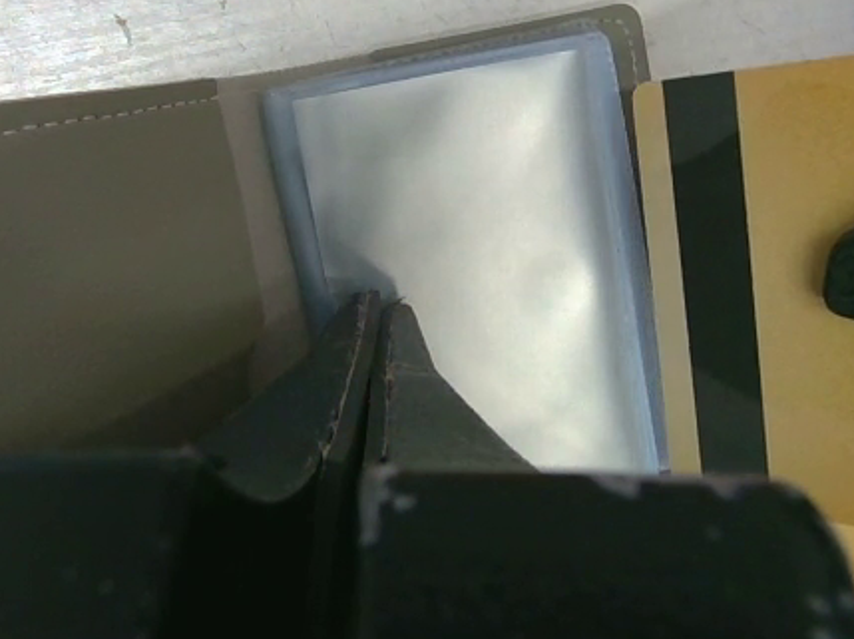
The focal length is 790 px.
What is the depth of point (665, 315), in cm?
15.0
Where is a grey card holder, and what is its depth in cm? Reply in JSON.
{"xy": [80, 267], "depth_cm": 13.8}
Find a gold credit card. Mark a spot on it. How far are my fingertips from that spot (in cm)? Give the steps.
Where the fingertips would meet: at (379, 318), depth ≈ 14.9 cm
Gold credit card: at (765, 164), depth ≈ 13.5 cm
Forward = object depth - fingertip depth = 13.5 - 14.9 = -1.4 cm
Right of the fingertips ≈ 6.7 cm
Down from the fingertips ≈ -2.8 cm
Distance = sqrt(forward^2 + right^2 + down^2) = sqrt((-1.4)^2 + 6.7^2 + (-2.8)^2) = 7.4 cm
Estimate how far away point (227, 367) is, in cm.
14.9
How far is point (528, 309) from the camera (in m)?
0.16
